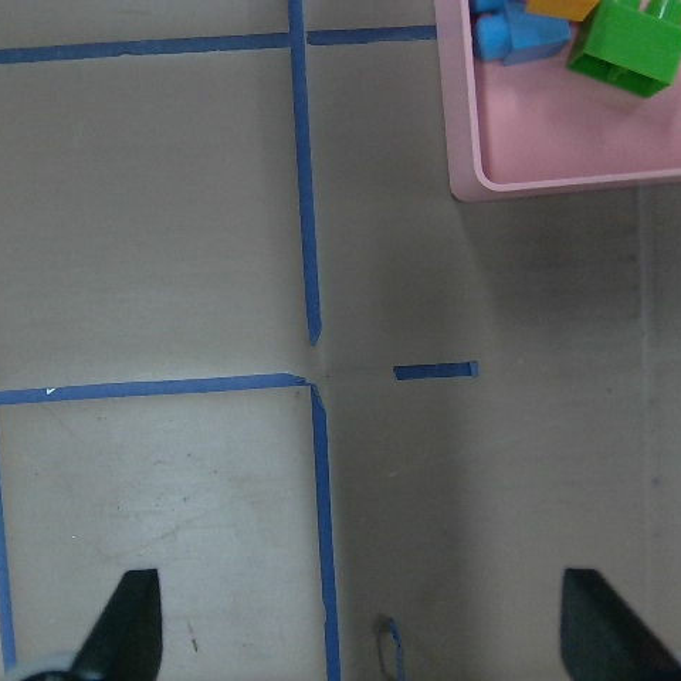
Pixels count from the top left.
Operator question: is the green block at x=630, y=48 on the right of the gripper? Answer yes or no. Yes
Give the along-axis distance from the fingertip plane to the green block at x=630, y=48. About 29.4 centimeters, forward only.
